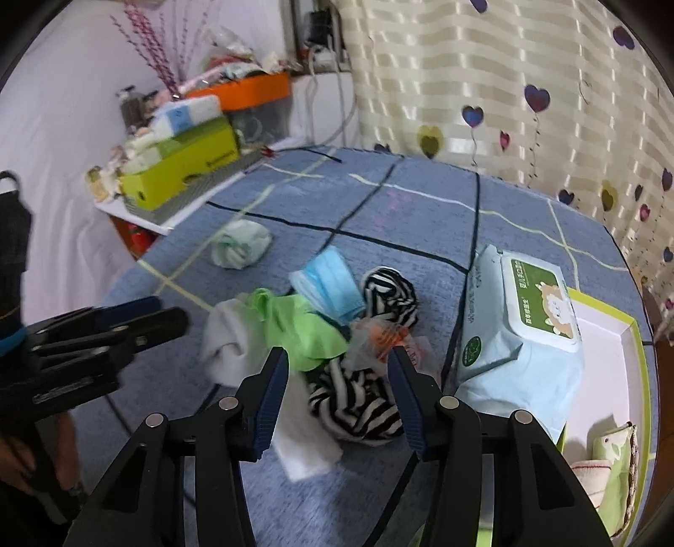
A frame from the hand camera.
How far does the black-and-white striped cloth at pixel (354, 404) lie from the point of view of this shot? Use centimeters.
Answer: 14.0 cm
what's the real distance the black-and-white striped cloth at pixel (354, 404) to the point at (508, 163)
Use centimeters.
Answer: 59.8 cm
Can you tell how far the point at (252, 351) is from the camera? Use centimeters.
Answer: 15.6 cm
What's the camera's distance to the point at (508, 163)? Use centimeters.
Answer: 44.4 cm
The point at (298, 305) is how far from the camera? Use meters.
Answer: 0.237 m
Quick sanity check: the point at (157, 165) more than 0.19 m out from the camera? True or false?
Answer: true
